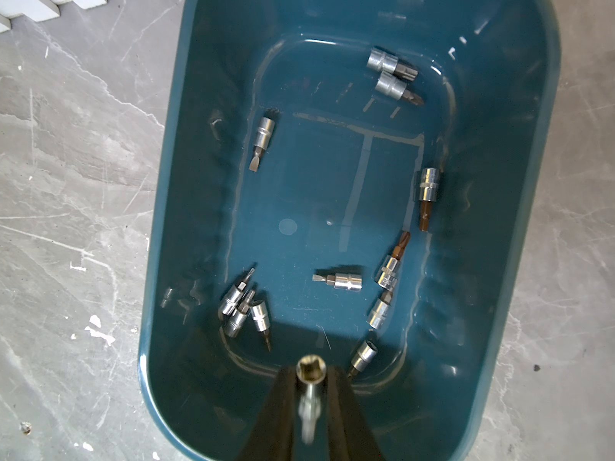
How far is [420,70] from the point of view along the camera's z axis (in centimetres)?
16.9

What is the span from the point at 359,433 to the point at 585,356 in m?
0.223

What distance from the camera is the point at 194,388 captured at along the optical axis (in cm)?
15.0

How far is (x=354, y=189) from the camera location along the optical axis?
0.585 ft

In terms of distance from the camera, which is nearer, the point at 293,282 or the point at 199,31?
the point at 199,31

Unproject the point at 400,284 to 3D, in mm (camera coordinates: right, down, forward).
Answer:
(64, 34, 179)

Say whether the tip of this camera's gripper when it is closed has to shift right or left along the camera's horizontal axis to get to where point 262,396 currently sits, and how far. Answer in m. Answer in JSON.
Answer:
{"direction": "left", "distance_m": 0.029}

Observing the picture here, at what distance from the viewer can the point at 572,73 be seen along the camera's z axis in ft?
0.569

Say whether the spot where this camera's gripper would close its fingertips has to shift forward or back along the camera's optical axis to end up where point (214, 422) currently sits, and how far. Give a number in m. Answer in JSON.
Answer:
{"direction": "forward", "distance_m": 0.047}

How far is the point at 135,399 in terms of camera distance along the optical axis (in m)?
0.198

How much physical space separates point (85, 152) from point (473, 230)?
260mm

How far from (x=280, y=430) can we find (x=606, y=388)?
25.7cm

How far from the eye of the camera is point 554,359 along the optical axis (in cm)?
18.6

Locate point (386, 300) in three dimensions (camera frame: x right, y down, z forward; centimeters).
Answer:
(5.4, 4.5, 17.9)

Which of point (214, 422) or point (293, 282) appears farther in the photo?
point (293, 282)

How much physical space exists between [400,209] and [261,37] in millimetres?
135

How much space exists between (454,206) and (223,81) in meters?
0.152

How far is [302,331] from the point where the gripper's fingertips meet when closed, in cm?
9.3

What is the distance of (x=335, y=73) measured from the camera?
172mm

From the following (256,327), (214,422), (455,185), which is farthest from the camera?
(256,327)

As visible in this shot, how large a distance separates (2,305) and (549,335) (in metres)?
0.405

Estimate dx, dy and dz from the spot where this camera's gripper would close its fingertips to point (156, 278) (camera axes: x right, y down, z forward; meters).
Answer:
(-0.071, -0.030, 0.027)

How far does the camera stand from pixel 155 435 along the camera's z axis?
0.199m

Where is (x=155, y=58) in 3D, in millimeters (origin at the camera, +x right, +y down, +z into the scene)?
(-107, -113, 182)

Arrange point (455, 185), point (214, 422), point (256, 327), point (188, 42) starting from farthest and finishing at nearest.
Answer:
point (256, 327) > point (455, 185) > point (214, 422) > point (188, 42)

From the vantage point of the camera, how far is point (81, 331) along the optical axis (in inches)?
7.72

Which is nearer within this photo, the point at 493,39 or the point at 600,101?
the point at 493,39
